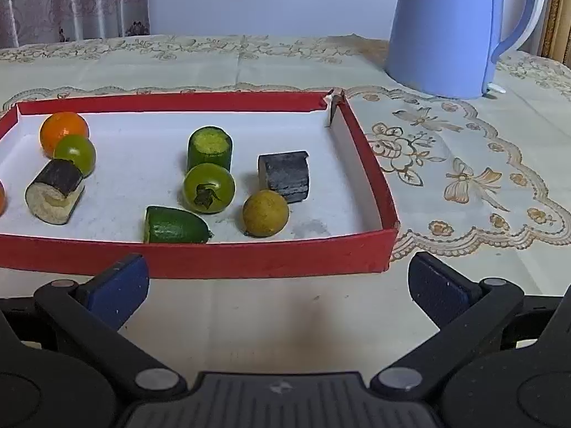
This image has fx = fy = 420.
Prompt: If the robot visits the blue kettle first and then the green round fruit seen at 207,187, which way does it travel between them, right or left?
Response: left

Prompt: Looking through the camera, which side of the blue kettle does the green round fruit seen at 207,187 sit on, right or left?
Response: left

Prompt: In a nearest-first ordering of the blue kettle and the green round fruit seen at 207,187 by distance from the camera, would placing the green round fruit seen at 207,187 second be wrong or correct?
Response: wrong

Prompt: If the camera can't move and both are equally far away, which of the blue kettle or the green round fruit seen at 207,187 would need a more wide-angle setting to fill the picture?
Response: the blue kettle

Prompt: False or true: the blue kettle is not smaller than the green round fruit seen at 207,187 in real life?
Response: true

